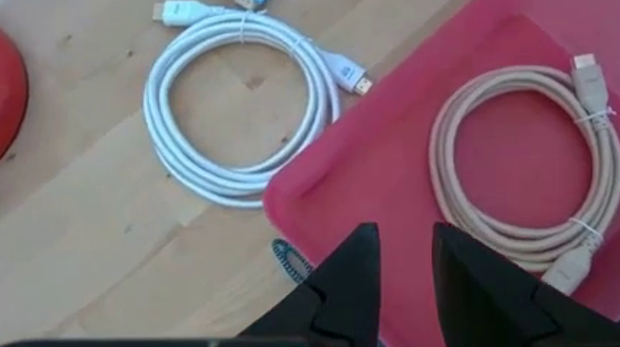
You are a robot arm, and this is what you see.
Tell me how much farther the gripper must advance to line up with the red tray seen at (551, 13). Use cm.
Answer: 26.5
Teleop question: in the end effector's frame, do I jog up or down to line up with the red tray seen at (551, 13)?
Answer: up
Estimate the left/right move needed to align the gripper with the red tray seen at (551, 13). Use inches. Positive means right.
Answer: +5.1
